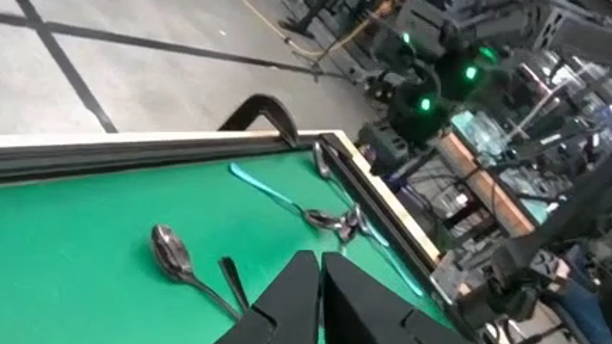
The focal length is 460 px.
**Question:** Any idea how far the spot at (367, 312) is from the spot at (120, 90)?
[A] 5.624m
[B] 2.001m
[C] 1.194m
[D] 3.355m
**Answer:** [B] 2.001m

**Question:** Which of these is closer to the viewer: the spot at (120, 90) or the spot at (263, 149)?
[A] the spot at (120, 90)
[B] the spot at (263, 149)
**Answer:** [B] the spot at (263, 149)

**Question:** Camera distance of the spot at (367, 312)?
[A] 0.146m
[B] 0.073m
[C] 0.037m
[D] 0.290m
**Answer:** [B] 0.073m

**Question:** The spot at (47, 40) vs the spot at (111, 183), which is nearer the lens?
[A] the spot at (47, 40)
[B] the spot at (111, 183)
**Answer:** [B] the spot at (111, 183)

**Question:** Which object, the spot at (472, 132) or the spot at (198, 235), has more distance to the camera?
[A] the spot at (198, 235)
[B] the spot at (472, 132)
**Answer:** [B] the spot at (472, 132)

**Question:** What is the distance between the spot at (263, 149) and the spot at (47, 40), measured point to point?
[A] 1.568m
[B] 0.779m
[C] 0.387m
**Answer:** [A] 1.568m

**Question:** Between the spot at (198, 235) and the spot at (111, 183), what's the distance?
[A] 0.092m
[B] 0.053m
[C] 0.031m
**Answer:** [A] 0.092m

